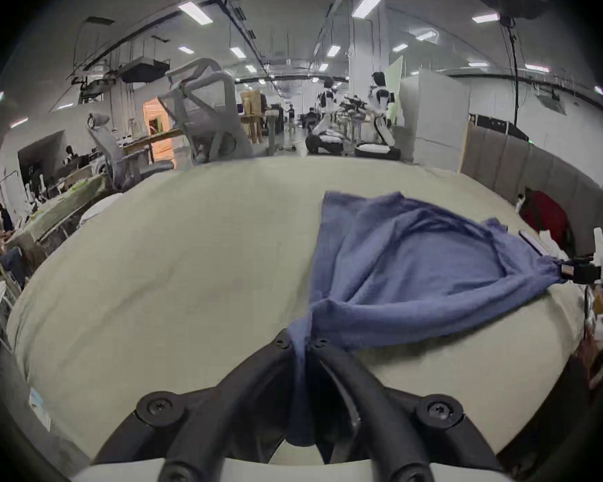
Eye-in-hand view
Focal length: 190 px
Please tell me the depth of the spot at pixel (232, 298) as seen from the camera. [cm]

~22.2cm.

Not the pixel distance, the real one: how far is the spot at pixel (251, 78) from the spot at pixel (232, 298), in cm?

~830.1cm.

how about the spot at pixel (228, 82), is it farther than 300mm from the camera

Yes.

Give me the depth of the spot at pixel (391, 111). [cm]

~250.9cm.

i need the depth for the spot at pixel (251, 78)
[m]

~5.505m.

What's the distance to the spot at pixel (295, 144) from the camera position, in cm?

~413.9cm.

